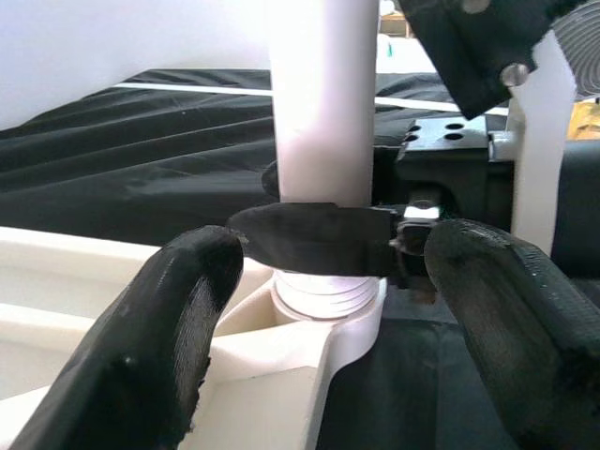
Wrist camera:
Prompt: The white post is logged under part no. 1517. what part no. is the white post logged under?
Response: 1517

Prompt: What is the distance between the camera and the spot at [427, 37]? Round it. Tell me briefly.
Response: Depth: 10 cm.

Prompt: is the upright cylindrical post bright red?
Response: no, it's white

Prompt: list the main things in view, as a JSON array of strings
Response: ["white cylindrical post", "off-white ribbed plastic part", "dark gripper fingers", "black mechanical arm or gripper", "black sheet covering"]

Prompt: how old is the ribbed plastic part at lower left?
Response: Can't tell its age from a photo.

